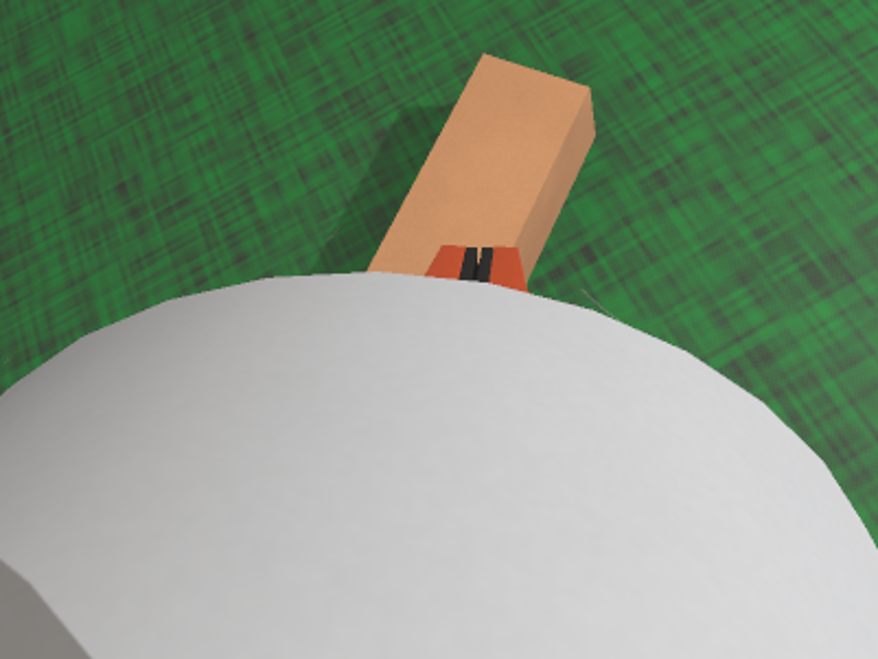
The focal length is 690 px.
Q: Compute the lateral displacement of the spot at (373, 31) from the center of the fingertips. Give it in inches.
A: 2.0 in to the left.
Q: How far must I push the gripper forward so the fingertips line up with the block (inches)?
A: 2.7 in.
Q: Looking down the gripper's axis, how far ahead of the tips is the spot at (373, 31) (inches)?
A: 5.9 in.
